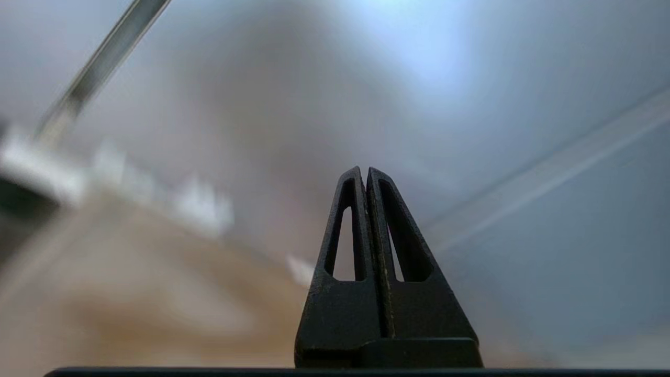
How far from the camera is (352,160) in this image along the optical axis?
370 millimetres

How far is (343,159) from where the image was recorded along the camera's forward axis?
367 millimetres
